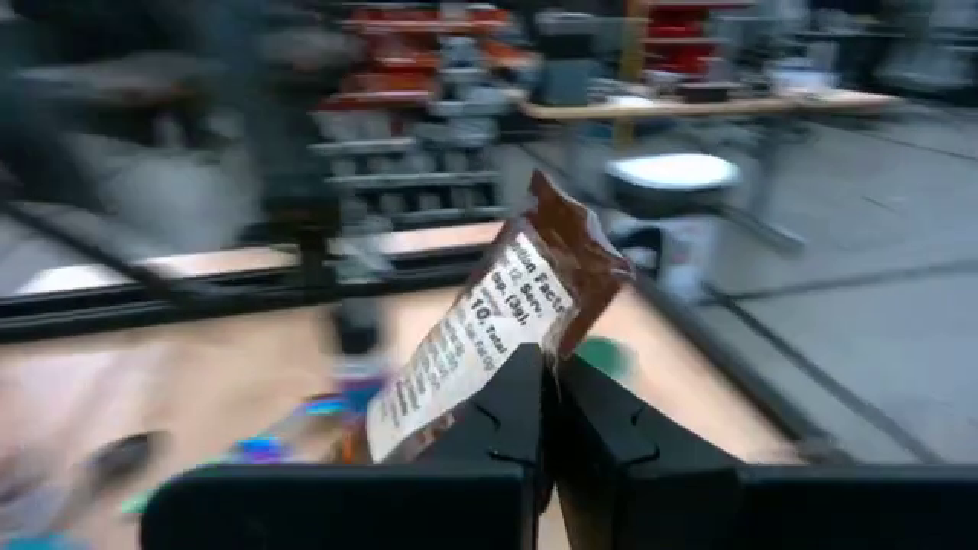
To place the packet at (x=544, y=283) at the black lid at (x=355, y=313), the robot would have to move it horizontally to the left in the image.
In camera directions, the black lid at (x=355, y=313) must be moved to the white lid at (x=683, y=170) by 831 millimetres right, 435 millimetres up and 1542 millimetres forward.
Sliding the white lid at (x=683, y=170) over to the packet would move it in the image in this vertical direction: down.
